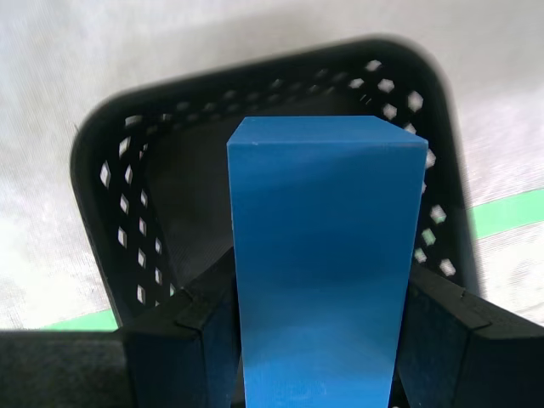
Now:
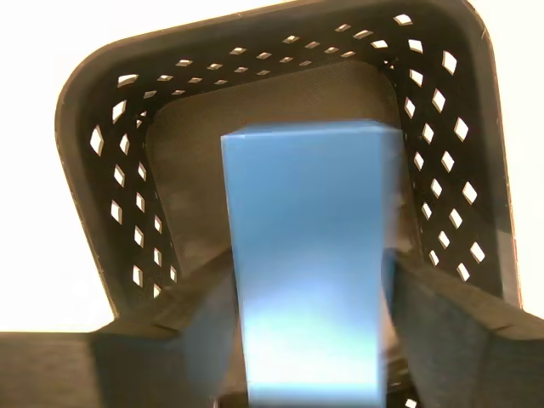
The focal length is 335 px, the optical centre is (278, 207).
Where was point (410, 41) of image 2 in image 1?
[383, 80]
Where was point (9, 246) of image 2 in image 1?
[18, 269]
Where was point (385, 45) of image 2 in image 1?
[362, 82]
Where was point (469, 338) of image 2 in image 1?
on the gripper
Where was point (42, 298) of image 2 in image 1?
[48, 318]
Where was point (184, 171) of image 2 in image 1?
[182, 196]
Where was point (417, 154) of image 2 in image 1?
hidden
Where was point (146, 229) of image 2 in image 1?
[148, 251]
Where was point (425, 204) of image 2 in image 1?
hidden
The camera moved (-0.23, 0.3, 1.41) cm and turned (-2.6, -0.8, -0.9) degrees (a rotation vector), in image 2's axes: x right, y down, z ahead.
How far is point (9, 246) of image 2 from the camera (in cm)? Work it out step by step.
In image 1: (18, 269)
Lens distortion: small
Without the rotation = (18, 269) rotated by (2.6, 0.8, 0.9) degrees = (26, 249)
Shift in x = 26 - 9 = 17 px
Pixels from centre = 26 - 278 = -252 px
Depth = (focal length * move right - pixels from centre * move ahead) / shift = (335 * (-0.23) - (-252) * 1.41) / 17 = (-77.05 - (-355.32)) / 17 = 278.27 / 17 = 16.4 cm
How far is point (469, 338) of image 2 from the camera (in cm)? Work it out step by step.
In image 1: it moves with the camera, so can't triangulate
Depth by eye ~ 6.3 cm
